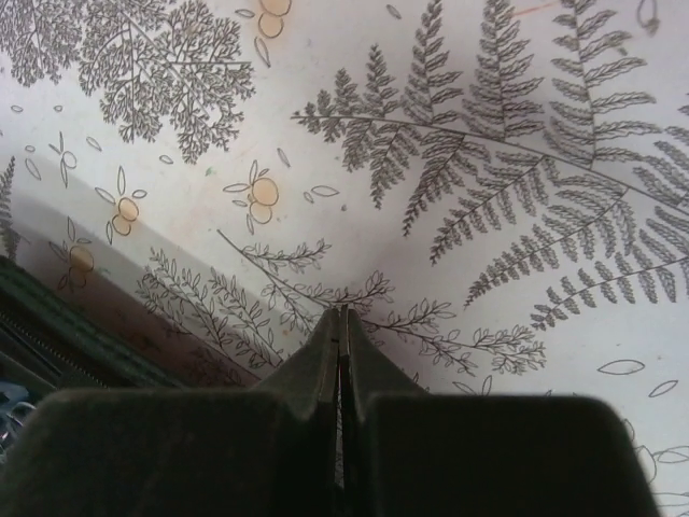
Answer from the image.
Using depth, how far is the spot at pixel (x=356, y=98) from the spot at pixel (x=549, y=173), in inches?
2.4 inches

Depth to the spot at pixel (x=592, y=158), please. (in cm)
11.7 centimeters

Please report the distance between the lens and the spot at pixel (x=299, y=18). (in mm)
128 millimeters

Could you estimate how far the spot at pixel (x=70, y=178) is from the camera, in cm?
17.0 centimeters

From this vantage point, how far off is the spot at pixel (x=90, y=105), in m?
0.157 meters

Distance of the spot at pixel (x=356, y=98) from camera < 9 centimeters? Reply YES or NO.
NO

